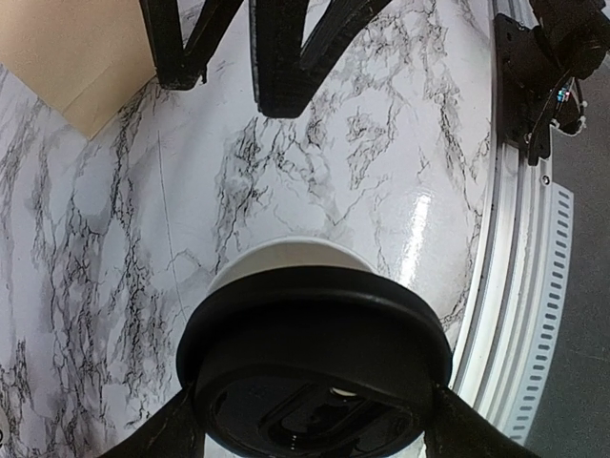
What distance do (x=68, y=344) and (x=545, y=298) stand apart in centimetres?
45.0

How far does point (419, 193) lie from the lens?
256mm

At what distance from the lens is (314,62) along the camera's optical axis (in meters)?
0.081

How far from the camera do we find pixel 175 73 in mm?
104

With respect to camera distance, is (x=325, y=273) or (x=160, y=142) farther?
(x=160, y=142)

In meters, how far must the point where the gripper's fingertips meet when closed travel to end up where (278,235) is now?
0.162

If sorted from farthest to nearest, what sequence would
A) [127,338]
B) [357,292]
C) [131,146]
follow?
[131,146] → [127,338] → [357,292]

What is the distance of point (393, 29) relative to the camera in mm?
280

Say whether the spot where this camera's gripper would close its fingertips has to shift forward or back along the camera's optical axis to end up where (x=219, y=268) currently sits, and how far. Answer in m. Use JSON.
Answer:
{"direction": "forward", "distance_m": 0.144}

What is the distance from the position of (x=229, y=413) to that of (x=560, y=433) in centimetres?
38.1

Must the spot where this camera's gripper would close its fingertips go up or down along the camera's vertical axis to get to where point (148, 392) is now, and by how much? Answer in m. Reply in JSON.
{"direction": "down", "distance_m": 0.075}

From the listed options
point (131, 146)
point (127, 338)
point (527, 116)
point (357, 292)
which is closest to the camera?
point (357, 292)

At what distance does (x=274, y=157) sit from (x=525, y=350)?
290 millimetres

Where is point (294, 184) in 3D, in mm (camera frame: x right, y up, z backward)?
(-13, 40, -249)

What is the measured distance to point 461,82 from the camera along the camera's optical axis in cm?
27.6

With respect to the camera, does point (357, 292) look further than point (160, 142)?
No

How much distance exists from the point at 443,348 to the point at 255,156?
0.211 m

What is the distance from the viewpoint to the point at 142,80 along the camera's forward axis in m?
0.246

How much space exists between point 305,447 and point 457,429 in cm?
5.0

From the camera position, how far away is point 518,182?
0.879 feet

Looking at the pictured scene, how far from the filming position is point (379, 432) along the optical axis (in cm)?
8.4

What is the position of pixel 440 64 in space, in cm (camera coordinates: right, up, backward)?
(13.2, 17.3, -27.7)

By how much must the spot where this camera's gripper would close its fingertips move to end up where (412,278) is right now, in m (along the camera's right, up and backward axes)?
(0.079, 0.019, -0.153)

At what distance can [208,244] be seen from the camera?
23.9 cm

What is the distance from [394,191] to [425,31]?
0.630 feet

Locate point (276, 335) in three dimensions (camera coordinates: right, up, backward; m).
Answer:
(-0.008, -0.022, -0.069)

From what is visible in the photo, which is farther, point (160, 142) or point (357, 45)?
point (357, 45)
